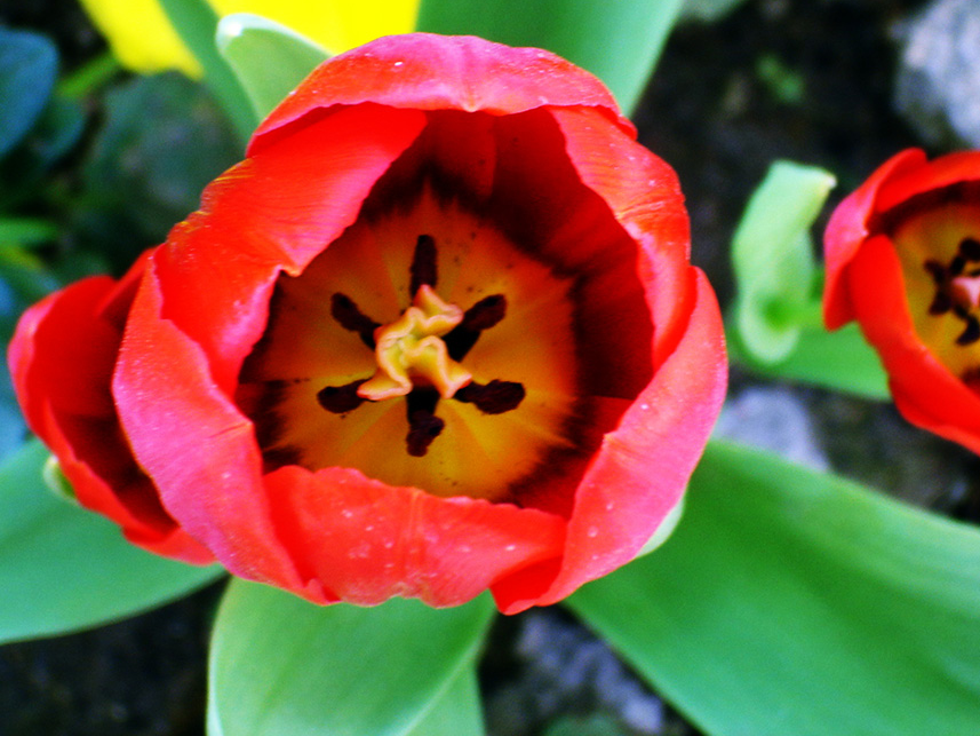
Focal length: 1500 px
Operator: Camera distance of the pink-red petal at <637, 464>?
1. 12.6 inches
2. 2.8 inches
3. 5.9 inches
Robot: 3.
